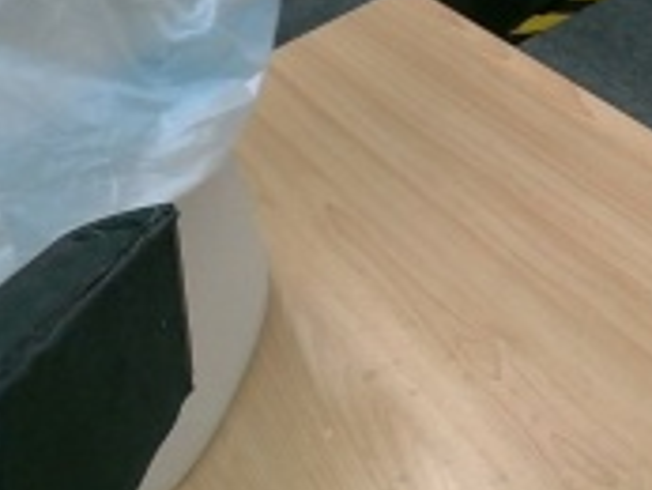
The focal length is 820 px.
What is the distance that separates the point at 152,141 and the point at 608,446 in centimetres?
23.4

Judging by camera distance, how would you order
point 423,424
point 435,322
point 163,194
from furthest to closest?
1. point 435,322
2. point 423,424
3. point 163,194

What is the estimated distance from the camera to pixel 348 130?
20.96 inches

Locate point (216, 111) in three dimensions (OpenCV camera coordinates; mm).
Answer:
(-35, -45, 282)

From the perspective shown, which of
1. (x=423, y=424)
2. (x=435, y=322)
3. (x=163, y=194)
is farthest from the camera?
(x=435, y=322)

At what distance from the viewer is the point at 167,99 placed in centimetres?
27.5

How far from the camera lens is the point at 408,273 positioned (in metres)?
0.444

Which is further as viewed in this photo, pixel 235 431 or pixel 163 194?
pixel 235 431

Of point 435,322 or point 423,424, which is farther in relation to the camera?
point 435,322

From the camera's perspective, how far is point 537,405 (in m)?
0.376

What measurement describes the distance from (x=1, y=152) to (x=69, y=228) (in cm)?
2.6

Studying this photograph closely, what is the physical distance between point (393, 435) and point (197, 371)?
92mm

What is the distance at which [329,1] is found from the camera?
1.603 metres

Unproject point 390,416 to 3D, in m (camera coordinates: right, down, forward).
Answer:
(0.031, 0.080, 0.390)

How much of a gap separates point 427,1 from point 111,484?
1.897 feet

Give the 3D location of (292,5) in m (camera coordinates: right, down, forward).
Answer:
(-0.063, -0.474, 1.625)

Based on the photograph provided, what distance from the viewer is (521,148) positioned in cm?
48.8

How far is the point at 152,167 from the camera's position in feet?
0.857

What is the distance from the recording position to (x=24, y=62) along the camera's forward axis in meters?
0.224

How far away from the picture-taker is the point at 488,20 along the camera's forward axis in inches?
62.06

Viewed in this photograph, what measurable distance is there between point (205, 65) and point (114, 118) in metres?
0.041

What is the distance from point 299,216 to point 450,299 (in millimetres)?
111
